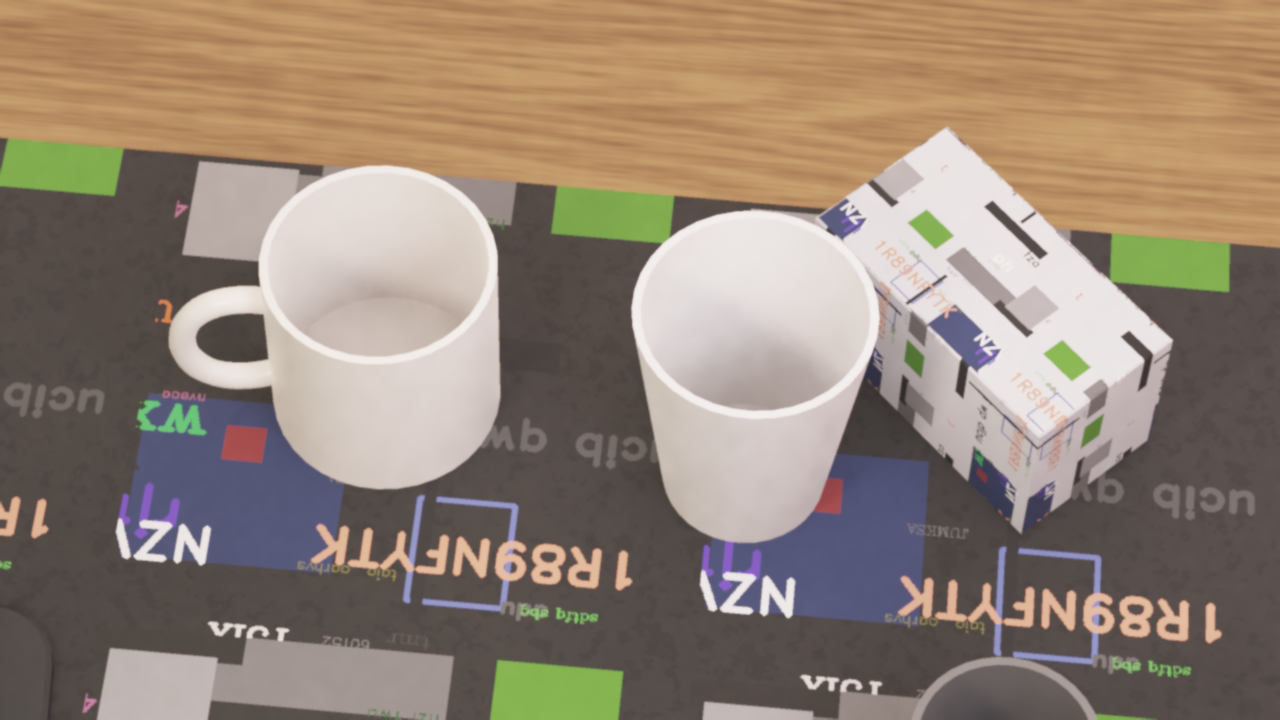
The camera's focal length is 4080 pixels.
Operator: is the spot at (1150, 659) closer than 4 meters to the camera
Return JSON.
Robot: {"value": true}
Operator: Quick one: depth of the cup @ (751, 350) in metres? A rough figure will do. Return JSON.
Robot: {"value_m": 1.6}
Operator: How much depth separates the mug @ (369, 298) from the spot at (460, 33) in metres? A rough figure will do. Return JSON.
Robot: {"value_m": 1.2}
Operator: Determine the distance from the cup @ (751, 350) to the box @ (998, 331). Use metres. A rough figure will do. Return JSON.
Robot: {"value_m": 0.1}
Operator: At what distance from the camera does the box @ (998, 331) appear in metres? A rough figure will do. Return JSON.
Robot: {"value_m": 1.5}
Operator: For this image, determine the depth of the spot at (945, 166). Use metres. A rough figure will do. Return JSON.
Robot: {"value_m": 1.6}
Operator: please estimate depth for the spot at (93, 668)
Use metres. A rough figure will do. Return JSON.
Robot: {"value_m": 1.5}
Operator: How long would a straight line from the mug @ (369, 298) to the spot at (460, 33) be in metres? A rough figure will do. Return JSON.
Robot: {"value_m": 1.2}
